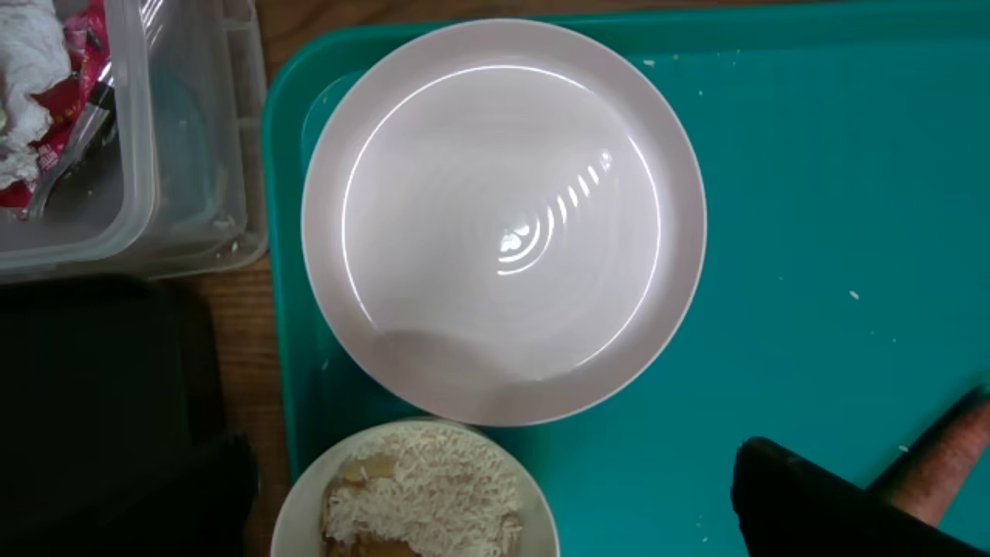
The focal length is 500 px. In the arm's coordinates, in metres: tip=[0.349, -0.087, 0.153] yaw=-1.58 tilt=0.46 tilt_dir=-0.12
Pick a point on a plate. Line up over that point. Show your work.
Plate: at (503, 217)
Where the gripper would land: (476, 347)
Offset right in the image ≈ 0.012 m
Offset up in the image ≈ 0.064 m
Image right, in the arm's axes = (cos(yaw), sin(yaw)) = (cos(-1.58), sin(-1.58)) = (-0.009, -1.000)
Image up, in the arm's axes = (-sin(yaw), cos(yaw)) = (1.000, -0.009)
Move = offset right * image right + offset up * image up = 0.012 * (-0.009, -1.000) + 0.064 * (1.000, -0.009) = (0.064, -0.013) m
Target = tip + move = (0.349, -0.087) + (0.064, -0.013) = (0.413, -0.100) m
Length of the move = sqrt(0.064^2 + (-0.013)^2) = 0.065 m
Already lined up (within 0.02 m)? 0.065 >= 0.02, so no
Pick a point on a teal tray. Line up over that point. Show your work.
Teal tray: at (837, 184)
Where the gripper would land: (476, 347)
Offset right in the image ≈ 0.186 m
Offset up in the image ≈ 0.085 m
Image right, in the arm's axes = (cos(yaw), sin(yaw)) = (cos(-1.58), sin(-1.58)) = (-0.009, -1.000)
Image up, in the arm's axes = (-sin(yaw), cos(yaw)) = (1.000, -0.009)
Move = offset right * image right + offset up * image up = 0.186 * (-0.009, -1.000) + 0.085 * (1.000, -0.009) = (0.083, -0.187) m
Target = tip + move = (0.349, -0.087) + (0.083, -0.187) = (0.432, -0.274) m
Length of the move = sqrt(0.083^2 + (-0.187)^2) = 0.205 m
Already lined up (within 0.02 m)? 0.205 >= 0.02, so no
